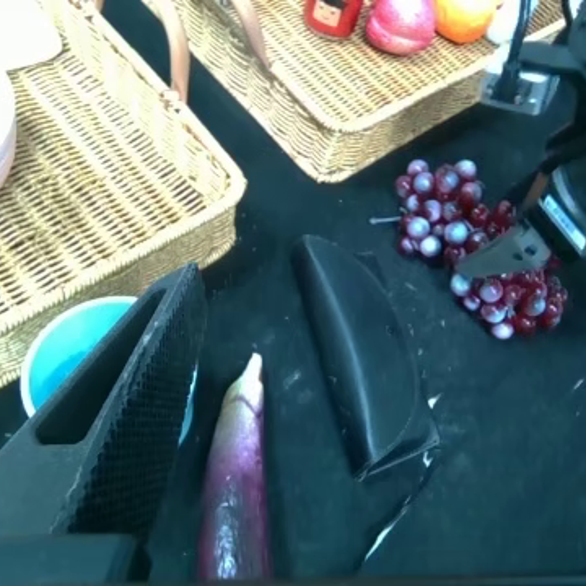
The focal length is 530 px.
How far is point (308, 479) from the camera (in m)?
0.346
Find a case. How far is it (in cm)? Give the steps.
Pixel: (358, 350)
Edges: (335, 244), (397, 463)
Span in the image = sqrt((397 - 335)**2 + (463 - 244)**2) = 228 px
True span ~ 16.5 cm
Depth = focal length * true span / span in the image = 530 * 16.5 / 228 = 38.4 cm
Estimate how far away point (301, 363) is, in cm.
38.3
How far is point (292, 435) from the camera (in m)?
0.357
